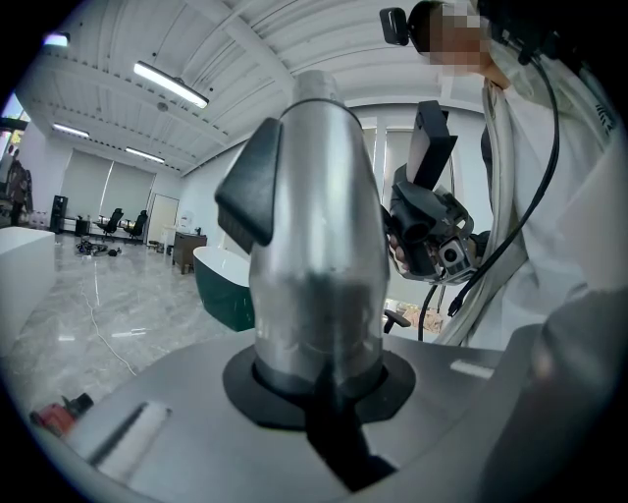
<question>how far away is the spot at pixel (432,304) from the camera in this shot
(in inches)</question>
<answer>43.6 inches.</answer>
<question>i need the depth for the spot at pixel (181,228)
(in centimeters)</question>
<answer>305.8 centimeters.</answer>
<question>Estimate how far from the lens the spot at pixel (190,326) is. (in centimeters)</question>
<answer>107.3 centimeters.</answer>
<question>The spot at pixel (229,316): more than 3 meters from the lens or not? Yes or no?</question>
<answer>No.</answer>
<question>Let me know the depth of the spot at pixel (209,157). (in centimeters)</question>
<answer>300.4 centimeters.</answer>
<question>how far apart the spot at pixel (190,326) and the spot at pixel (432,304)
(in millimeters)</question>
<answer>2282 millimeters.</answer>
